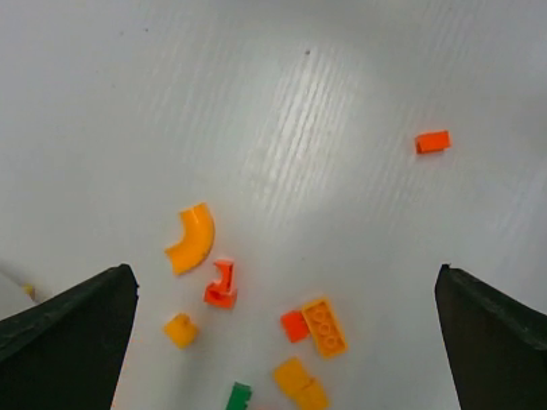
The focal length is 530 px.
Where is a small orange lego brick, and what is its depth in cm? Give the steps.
Position in the image: (431, 142)
Opposite edges: (415, 145), (448, 139)
Size in the image = sqrt((448 - 415)^2 + (145 - 139)^2) = 34 px
Physical size ≈ 2.0 cm
Distance from the camera = focal length * physical size / size in the image = 530 * 2.0 / 34 = 31.2 cm
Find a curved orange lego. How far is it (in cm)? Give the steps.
Position in the image: (189, 252)
Opposite edges: (179, 274), (205, 204)
Size in the image = sqrt((205 - 179)^2 + (274 - 204)^2) = 75 px
Physical size ≈ 4.2 cm
Distance from the camera = focal length * physical size / size in the image = 530 * 4.2 / 75 = 29.7 cm
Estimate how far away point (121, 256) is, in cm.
30.6
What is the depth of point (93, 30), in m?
0.31
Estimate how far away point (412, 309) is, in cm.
30.5
